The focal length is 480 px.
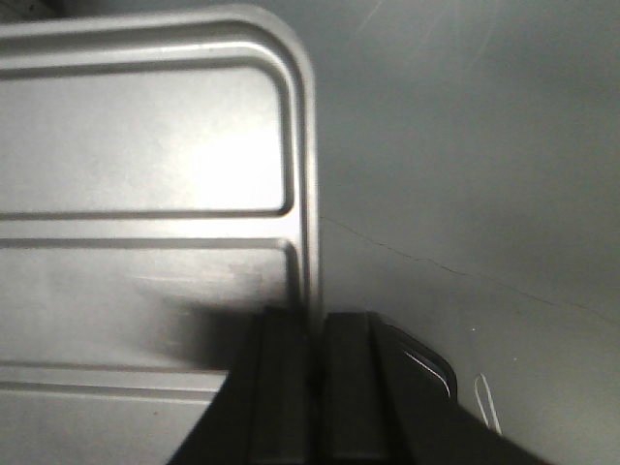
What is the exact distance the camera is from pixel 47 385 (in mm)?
146

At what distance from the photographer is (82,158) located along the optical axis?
12.7 centimetres

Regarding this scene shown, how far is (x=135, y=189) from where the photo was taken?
127 mm

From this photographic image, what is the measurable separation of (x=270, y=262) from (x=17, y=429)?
9.4cm

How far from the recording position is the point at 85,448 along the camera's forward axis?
144 mm

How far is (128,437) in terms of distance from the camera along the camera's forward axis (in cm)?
14.1

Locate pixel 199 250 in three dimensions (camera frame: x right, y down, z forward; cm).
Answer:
(-3.0, 0.9, 13.0)

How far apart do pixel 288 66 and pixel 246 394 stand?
0.068 m

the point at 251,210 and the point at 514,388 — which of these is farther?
the point at 514,388

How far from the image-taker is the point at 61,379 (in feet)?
0.479

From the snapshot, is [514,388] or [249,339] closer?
[249,339]

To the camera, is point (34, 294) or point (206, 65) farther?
point (34, 294)

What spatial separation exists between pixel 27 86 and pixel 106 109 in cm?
2.1

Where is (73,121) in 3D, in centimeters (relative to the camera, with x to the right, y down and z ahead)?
(-6.0, -2.4, 12.3)

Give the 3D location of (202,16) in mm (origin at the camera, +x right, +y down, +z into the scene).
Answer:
(-22, -41, 100)

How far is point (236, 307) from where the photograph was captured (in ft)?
0.420

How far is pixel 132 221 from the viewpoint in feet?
0.426

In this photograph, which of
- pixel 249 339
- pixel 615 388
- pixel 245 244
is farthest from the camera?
pixel 615 388

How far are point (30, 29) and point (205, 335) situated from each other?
86mm

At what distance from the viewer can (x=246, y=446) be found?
0.225 ft

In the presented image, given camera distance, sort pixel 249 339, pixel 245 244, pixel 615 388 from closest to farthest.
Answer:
pixel 249 339, pixel 245 244, pixel 615 388

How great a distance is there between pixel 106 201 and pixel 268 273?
4.8 cm
